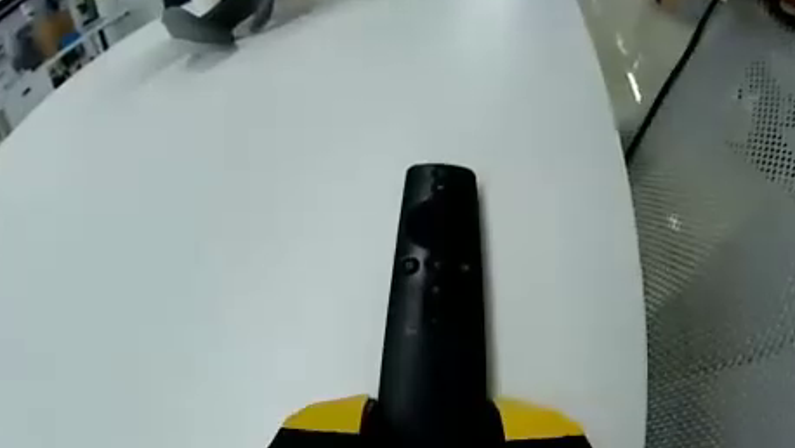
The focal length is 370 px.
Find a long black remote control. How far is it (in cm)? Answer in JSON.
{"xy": [434, 410], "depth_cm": 10.0}
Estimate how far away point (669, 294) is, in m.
0.15
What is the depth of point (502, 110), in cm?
25.5
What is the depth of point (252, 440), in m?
0.11
